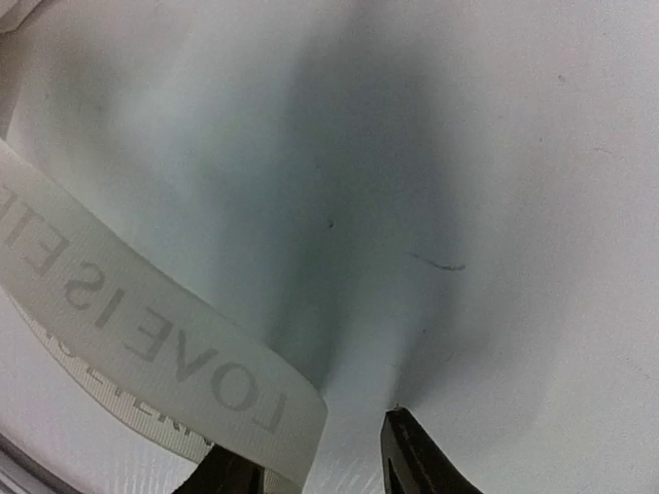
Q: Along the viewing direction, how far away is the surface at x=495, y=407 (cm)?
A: The distance between the lens and the surface at x=495, y=407 is 10.0 centimetres.
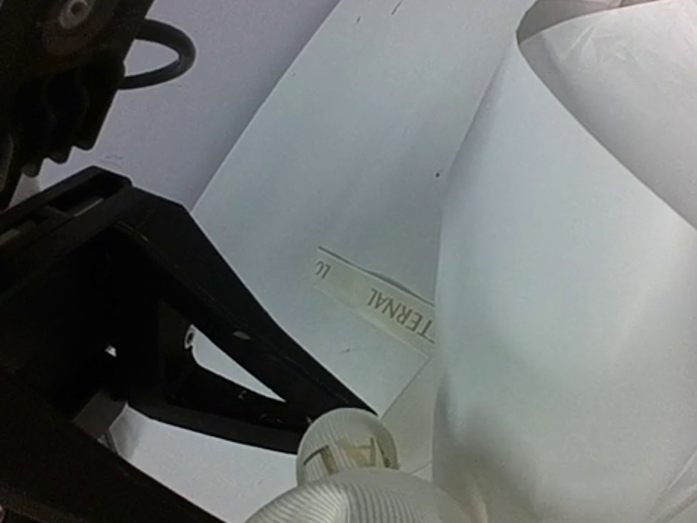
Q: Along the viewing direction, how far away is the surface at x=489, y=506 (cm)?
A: The distance between the lens and the surface at x=489, y=506 is 9.9 centimetres.
